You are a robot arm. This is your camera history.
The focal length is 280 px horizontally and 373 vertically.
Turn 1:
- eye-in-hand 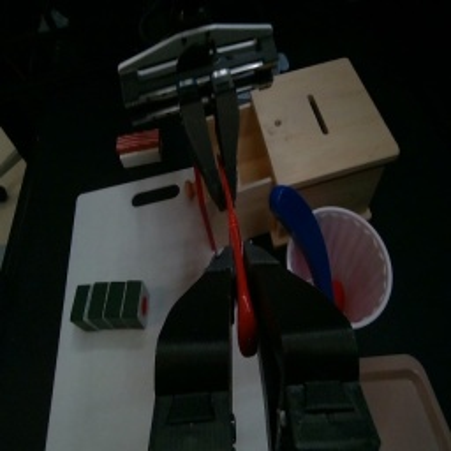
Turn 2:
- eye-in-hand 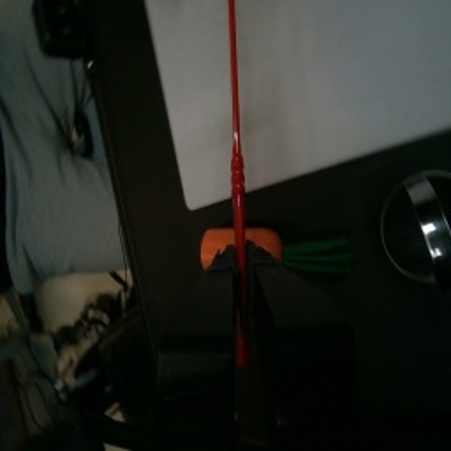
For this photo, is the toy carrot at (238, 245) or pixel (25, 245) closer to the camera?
the toy carrot at (238, 245)
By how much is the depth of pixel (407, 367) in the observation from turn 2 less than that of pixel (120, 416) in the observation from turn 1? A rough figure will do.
10 centimetres
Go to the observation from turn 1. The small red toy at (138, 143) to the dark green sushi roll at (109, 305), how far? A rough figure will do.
about 22 centimetres
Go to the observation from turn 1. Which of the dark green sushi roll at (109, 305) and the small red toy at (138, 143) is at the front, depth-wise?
the dark green sushi roll
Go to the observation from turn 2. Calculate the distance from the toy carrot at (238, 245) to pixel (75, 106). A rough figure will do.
about 59 centimetres
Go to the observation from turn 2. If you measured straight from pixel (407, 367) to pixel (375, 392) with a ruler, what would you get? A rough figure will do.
about 3 centimetres
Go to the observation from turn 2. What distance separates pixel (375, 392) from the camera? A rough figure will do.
about 23 centimetres
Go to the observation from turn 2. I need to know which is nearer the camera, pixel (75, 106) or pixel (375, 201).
pixel (375, 201)
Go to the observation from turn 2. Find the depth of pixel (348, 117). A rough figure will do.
about 22 centimetres
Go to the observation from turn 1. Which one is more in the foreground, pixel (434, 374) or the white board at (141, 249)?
pixel (434, 374)
